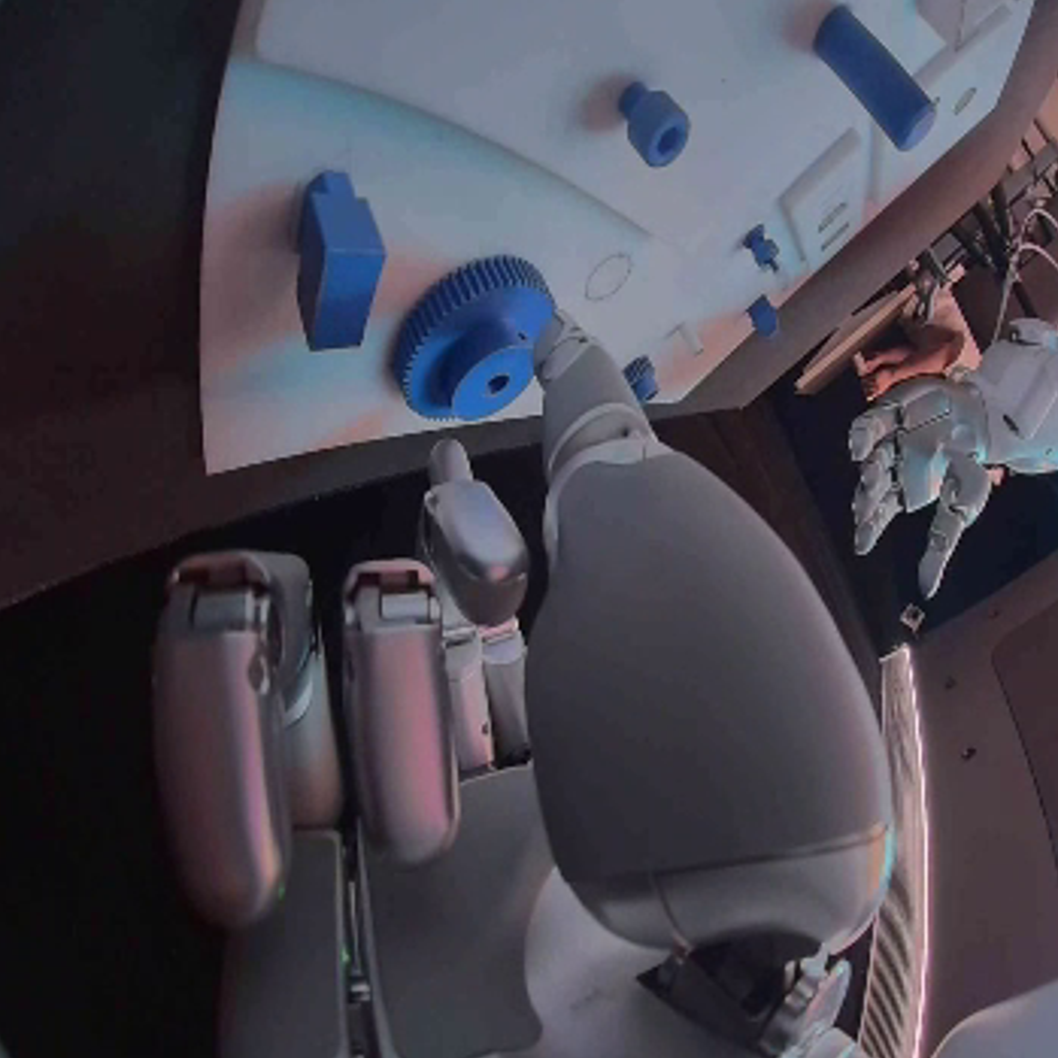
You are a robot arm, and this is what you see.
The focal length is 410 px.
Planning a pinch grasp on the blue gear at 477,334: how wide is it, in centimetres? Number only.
5.8
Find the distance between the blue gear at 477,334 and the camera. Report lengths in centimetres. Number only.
12.5
